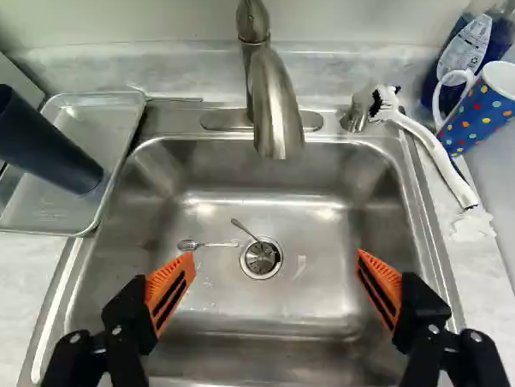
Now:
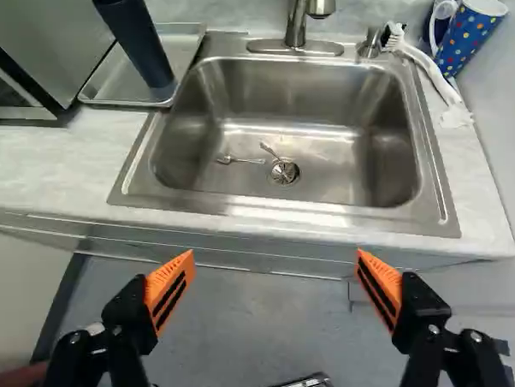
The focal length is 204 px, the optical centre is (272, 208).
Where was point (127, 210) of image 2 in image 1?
hidden
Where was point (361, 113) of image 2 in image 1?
[348, 188]
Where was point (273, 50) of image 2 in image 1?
[232, 126]
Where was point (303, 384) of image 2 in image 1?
out of view
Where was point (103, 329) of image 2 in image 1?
on the gripper
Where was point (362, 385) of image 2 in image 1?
out of view
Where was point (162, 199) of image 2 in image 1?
hidden
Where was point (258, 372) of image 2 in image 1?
out of view
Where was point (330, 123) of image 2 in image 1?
[313, 193]
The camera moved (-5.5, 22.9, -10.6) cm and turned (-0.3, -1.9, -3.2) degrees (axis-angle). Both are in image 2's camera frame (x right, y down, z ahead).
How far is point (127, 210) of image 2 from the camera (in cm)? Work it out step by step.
In image 1: hidden, so can't triangulate
Depth ~ 37.7 cm
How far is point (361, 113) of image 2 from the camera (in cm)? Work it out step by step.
In image 1: (348, 188)
Lens distortion: small
With the camera's turn undone = (348, 188) rotated by (0.3, 1.9, 3.2) degrees = (357, 191)
Disparity in y = 191 - 113 = 78 px
Pixels from centre = 191 - 208 = -17 px
Depth = (focal length * move down - pixels from centre * move ahead) / disparity = (204 * 22.9 - (-17) * (-10.6)) / 78 = (4671.6 - 180.2) / 78 = 4491.4 / 78 = 57.6 cm
